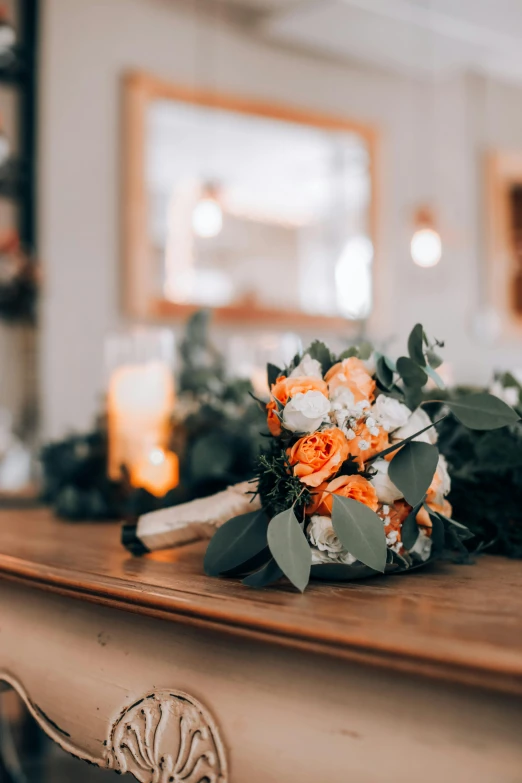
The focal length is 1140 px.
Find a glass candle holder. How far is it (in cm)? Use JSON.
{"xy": [141, 408], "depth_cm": 150.5}
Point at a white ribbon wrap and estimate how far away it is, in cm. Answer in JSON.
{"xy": [195, 517], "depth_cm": 118.9}
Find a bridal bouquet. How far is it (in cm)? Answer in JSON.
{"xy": [349, 471], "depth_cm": 111.4}
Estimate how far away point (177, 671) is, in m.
1.057
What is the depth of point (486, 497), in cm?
122.8
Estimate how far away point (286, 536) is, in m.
1.055
